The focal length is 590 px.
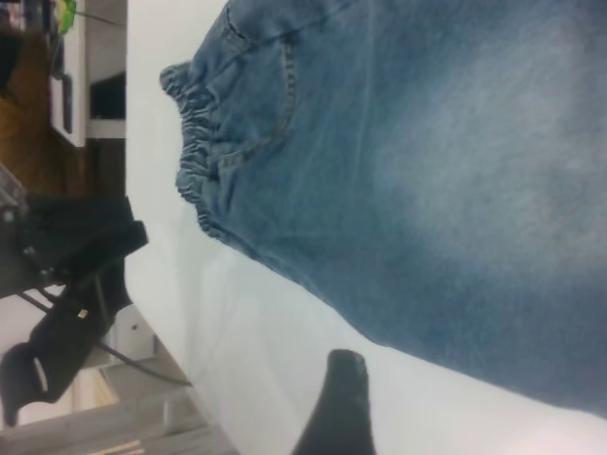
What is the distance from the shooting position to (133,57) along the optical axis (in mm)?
754

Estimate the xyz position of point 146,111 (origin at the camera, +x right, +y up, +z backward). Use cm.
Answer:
(-19.3, 14.3, -73.3)

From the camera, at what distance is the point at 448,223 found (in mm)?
265

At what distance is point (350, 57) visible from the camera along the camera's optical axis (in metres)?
0.321

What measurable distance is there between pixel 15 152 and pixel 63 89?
287 mm

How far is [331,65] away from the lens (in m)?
0.336

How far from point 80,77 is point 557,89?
1546 mm

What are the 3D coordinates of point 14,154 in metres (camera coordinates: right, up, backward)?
(-0.890, 0.225, -1.832)

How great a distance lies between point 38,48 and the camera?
184.0cm

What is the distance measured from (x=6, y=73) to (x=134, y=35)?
4.224 feet

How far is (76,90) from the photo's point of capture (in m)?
1.596

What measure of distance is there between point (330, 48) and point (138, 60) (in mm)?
472

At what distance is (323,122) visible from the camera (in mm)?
343

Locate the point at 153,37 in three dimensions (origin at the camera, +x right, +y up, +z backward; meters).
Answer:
(-0.174, 0.220, -0.690)

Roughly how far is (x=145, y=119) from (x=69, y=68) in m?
1.044

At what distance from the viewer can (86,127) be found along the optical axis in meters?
1.612

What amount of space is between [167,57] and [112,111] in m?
1.072

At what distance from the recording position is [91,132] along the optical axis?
1.619 metres
